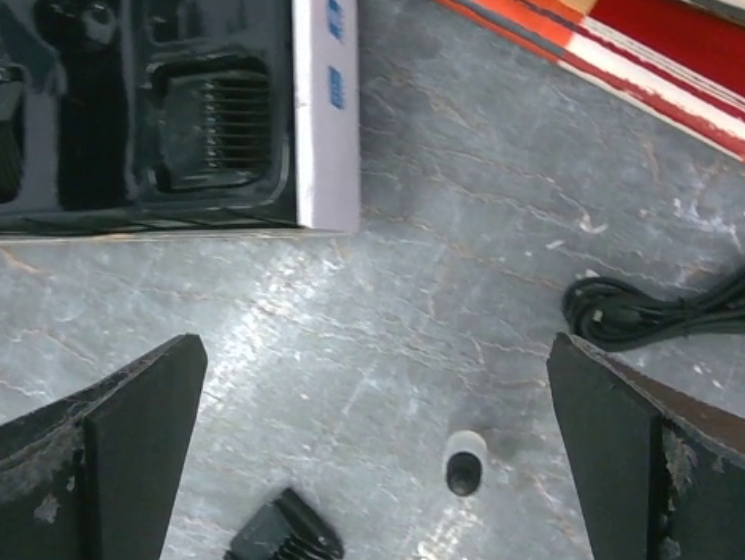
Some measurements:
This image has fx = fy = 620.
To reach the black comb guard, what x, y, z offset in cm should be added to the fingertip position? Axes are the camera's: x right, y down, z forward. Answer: (-4.7, 12.0, 16.0)
